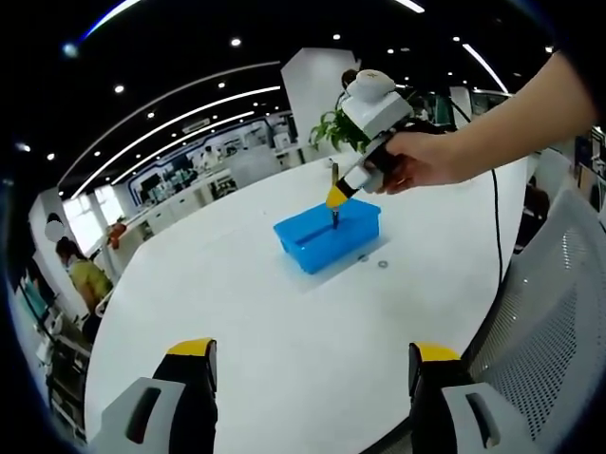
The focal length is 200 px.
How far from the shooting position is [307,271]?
0.310 m

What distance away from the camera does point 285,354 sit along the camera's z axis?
19.8 cm

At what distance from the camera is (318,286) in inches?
11.28

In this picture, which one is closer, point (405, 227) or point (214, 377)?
point (214, 377)

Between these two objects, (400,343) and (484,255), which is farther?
(484,255)

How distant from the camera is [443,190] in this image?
0.457m

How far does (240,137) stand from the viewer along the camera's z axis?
450.5cm

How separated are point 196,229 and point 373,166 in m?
0.708

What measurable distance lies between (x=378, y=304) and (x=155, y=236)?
1.108m

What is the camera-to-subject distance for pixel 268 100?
13.572ft

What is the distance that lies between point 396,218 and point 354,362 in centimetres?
31.0

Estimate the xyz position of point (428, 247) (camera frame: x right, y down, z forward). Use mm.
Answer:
(210, 30, 286)

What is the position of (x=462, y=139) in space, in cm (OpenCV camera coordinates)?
(15.5, -9.3, 13.9)

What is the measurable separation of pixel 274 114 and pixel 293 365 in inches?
202.72

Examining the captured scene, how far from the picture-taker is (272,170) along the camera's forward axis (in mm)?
1757

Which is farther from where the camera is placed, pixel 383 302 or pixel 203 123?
pixel 203 123

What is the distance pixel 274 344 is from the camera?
0.215 metres

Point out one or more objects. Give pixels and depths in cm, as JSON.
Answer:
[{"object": "washers", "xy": [383, 264], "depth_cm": 28.6}]
